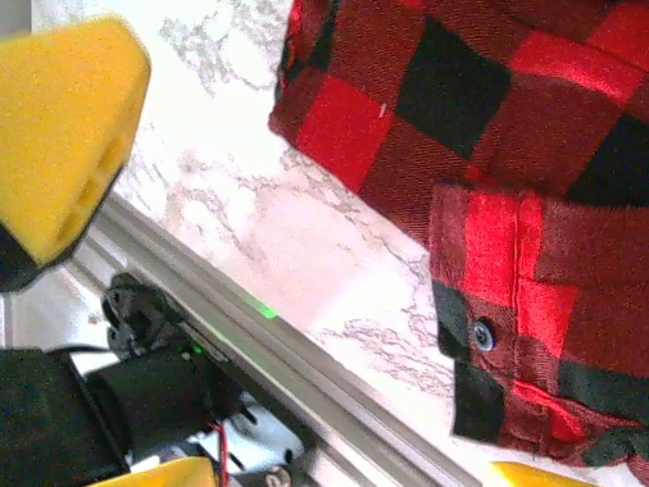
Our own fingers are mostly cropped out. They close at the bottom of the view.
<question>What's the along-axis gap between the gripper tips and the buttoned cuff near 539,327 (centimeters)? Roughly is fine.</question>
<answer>8 centimeters ahead.</answer>
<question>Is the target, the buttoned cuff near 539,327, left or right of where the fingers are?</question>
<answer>Hmm, right.</answer>
